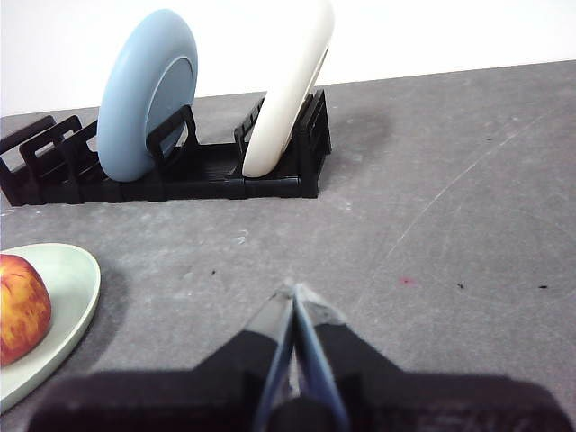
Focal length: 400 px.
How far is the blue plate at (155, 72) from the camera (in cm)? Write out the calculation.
Physical span ≈ 18.0 cm
Opposite edges: (107, 174), (184, 21)
Span in the image = √((184 − 107)² + (174 − 21)²) = 171 px
Distance from the camera = focal length × physical span ÷ span in the image = 400 × 18.0 ÷ 171 = 42.1 cm
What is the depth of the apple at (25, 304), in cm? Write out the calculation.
Physical span ≈ 6.5 cm
Opposite edges: (25, 260), (25, 353)
Span in the image = 353 − 260 = 93 px
Distance from the camera = focal length × physical span ÷ span in the image = 400 × 6.5 ÷ 93 = 28.0 cm
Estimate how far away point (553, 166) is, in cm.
40.4
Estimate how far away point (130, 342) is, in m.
0.297
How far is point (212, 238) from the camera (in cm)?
39.2
